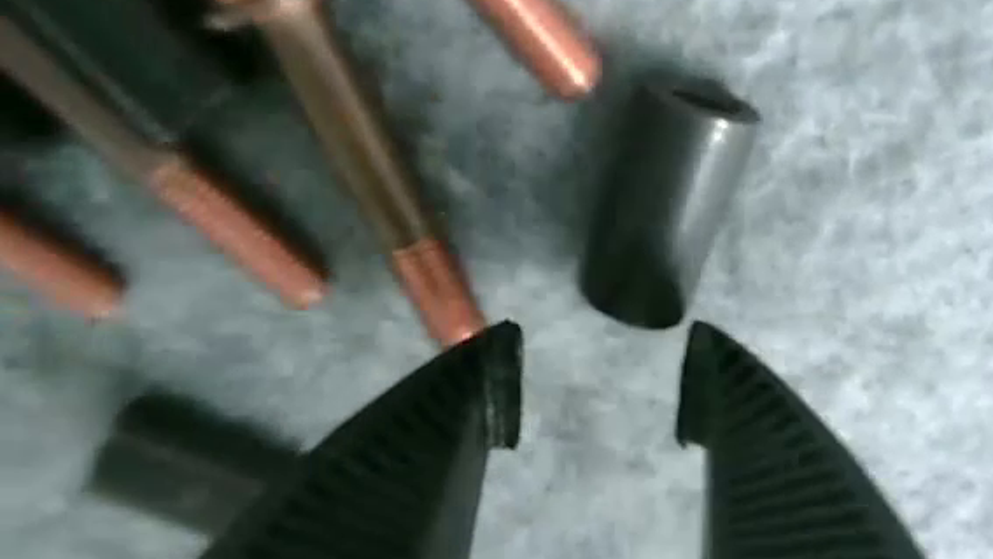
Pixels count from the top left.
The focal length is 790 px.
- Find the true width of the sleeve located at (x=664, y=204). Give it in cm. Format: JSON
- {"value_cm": 2}
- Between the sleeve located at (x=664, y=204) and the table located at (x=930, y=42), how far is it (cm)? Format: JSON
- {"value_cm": 4}
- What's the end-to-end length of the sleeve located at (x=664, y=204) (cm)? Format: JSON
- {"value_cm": 4}
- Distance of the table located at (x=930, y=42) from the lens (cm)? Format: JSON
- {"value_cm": 11}
